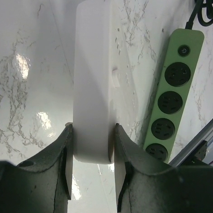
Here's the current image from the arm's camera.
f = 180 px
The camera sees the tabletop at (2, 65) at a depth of 15.0 cm.
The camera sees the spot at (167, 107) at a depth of 29.1 cm.
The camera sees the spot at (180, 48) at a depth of 27.2 cm.
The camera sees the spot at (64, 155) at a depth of 9.4 cm.
